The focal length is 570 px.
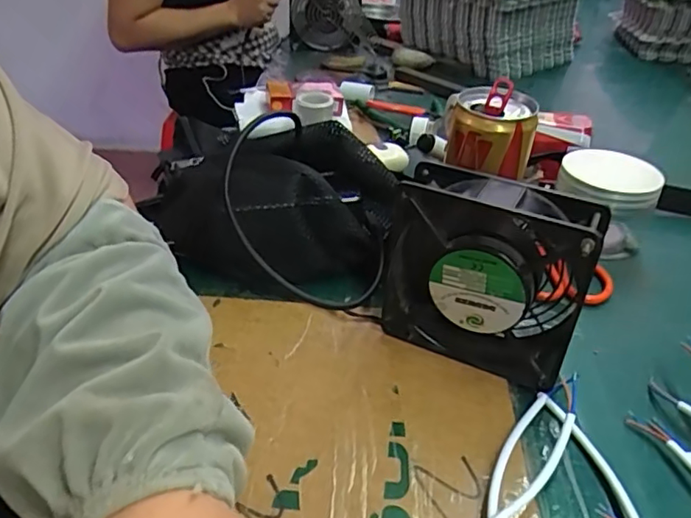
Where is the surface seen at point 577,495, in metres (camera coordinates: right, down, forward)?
(0.127, 0.129, 0.310)

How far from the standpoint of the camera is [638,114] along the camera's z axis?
84.8cm

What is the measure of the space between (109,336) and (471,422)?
0.690ft

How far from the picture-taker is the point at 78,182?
312 millimetres

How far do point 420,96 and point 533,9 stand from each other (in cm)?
25.1

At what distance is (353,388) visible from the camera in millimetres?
360

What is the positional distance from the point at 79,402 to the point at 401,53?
2.631 ft

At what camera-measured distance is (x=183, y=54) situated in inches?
49.82

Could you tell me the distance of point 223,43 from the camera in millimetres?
1243

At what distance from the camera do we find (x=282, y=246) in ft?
1.524

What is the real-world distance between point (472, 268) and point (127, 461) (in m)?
0.215

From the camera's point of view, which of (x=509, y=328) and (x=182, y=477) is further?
(x=509, y=328)

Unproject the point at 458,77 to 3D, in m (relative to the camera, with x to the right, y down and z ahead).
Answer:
(0.164, -0.263, 0.823)

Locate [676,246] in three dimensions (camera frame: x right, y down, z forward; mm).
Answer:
(311, -12, 534)

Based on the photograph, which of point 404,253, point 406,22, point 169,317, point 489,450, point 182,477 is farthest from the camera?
point 406,22

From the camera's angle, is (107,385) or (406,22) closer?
(107,385)

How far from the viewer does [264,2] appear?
3.844 ft

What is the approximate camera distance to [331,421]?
34.0 centimetres

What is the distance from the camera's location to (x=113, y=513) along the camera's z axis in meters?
0.209

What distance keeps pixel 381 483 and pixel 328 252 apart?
0.196 m

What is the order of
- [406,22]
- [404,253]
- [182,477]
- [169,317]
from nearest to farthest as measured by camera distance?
1. [182,477]
2. [169,317]
3. [404,253]
4. [406,22]

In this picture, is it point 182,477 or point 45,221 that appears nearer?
point 182,477

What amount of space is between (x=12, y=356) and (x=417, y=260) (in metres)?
0.236
